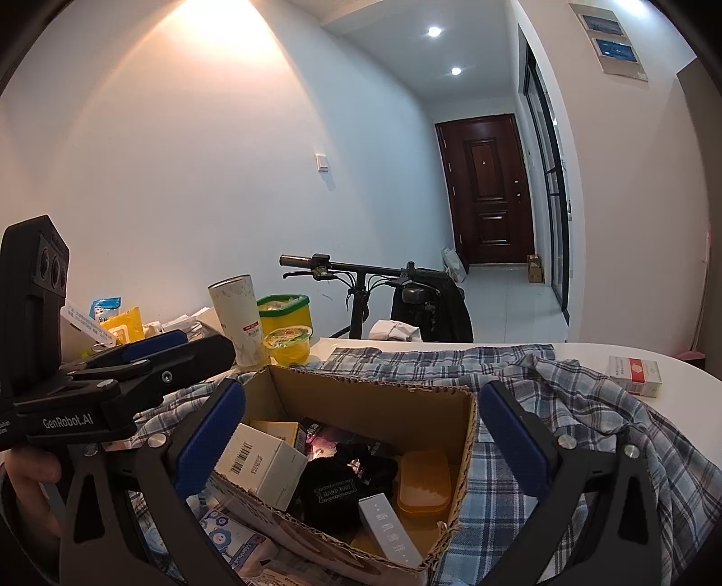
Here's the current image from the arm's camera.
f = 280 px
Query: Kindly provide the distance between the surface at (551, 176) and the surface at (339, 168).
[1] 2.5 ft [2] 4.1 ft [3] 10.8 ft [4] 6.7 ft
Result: 4
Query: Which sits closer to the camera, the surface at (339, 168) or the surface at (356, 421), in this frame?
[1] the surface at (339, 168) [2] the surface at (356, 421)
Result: 2
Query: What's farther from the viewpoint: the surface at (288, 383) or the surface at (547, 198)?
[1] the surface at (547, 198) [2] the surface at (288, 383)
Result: 1
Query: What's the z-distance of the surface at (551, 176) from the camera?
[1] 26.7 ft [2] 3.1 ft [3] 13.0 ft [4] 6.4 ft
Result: 4
